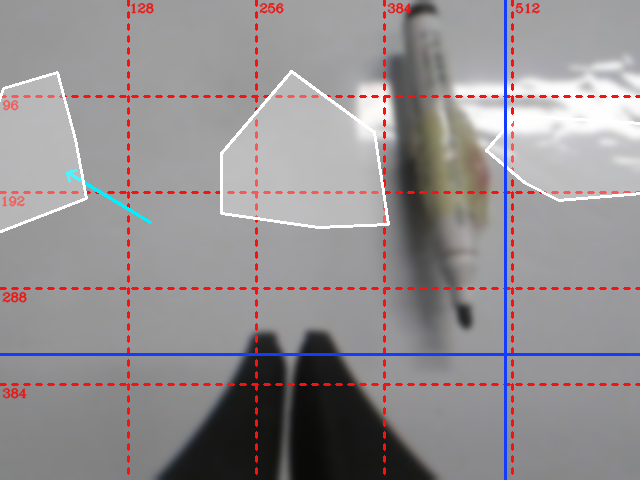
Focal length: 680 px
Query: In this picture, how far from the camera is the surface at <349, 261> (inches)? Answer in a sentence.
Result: It's about 10.5 inches away.
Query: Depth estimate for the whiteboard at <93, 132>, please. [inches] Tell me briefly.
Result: 10.9 inches.
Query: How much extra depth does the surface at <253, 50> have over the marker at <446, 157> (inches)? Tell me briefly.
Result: by 1.5 inches
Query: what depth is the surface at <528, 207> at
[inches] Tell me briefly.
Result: About 10.9 inches.
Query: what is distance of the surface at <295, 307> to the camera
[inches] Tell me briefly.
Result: Maybe 10.3 inches.
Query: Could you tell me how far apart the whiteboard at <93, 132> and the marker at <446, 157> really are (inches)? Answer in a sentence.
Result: It comes to 5.6 inches.
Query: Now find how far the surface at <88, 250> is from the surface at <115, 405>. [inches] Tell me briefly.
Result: About 2.3 inches apart.
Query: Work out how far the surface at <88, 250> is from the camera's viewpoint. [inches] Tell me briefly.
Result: Depth: 10.3 inches.
